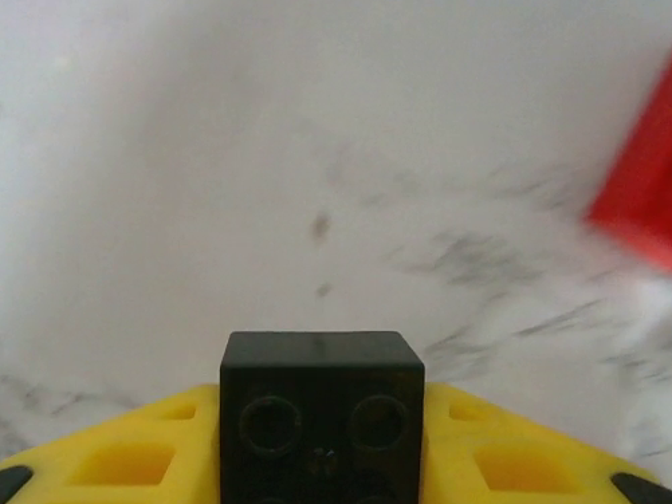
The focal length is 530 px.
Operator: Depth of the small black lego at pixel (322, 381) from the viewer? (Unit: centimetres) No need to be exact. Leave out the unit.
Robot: 8
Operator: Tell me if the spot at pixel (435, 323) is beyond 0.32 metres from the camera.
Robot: No
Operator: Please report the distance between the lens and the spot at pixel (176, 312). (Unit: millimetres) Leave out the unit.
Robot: 134
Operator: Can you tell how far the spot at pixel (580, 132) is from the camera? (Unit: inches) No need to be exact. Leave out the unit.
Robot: 6
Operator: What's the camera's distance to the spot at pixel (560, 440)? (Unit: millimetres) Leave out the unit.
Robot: 74
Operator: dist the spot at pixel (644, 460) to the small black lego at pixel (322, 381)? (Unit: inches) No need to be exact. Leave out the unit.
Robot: 5
